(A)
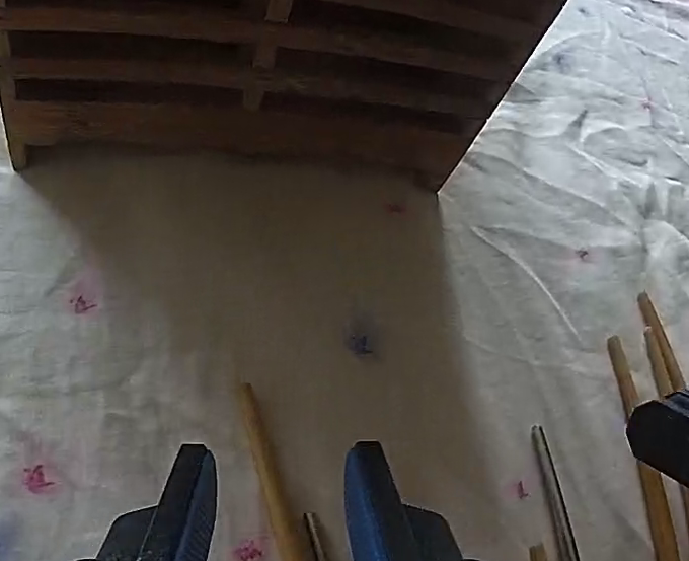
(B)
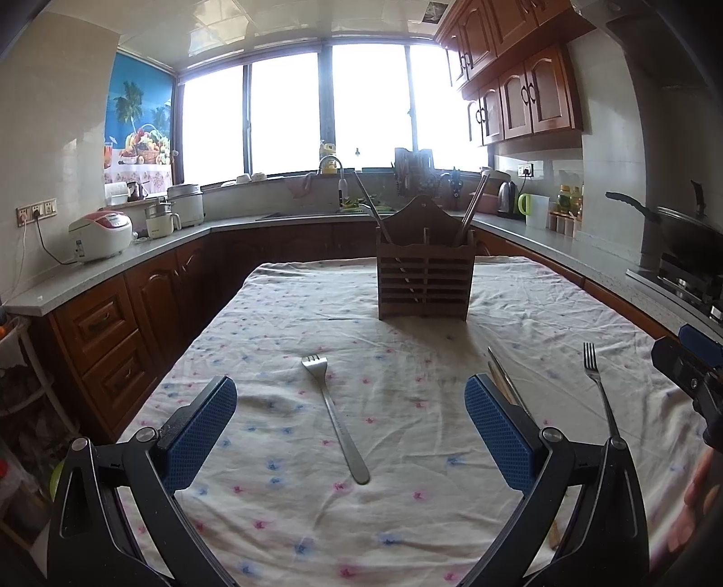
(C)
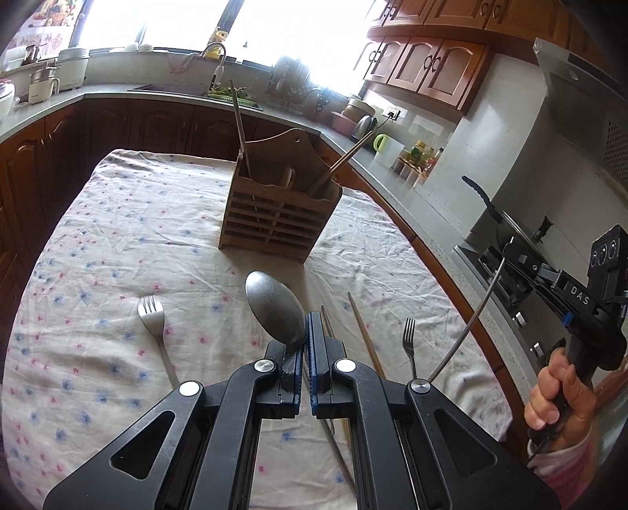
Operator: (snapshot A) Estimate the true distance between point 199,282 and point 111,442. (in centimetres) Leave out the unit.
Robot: 4.9
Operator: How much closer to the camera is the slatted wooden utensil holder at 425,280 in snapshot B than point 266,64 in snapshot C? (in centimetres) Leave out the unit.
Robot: 100.3
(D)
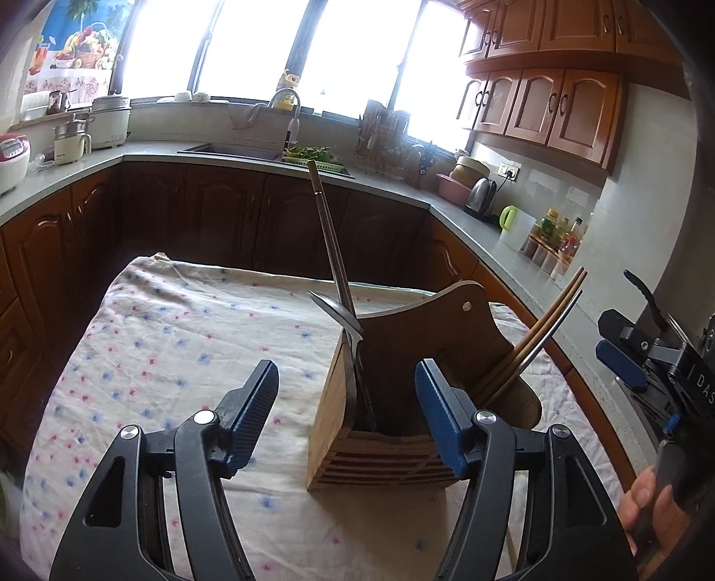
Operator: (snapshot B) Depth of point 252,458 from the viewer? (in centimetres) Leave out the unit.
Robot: 19.3
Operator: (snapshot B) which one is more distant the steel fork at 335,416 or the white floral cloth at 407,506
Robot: steel fork
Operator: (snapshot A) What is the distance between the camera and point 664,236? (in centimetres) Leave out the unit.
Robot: 24.5
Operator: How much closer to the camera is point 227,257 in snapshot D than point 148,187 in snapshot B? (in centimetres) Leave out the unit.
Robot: 39.9
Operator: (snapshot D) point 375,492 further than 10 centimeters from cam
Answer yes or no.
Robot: yes
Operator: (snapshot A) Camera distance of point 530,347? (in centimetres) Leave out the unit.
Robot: 18.8
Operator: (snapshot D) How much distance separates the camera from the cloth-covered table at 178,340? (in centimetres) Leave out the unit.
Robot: 27.7
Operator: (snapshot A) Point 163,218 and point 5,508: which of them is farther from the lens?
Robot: point 163,218
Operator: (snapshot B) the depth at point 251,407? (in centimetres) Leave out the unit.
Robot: 25.2
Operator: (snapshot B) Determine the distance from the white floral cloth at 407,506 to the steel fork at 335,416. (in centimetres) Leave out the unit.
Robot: 11.1
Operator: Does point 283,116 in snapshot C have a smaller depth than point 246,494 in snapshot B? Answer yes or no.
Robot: no
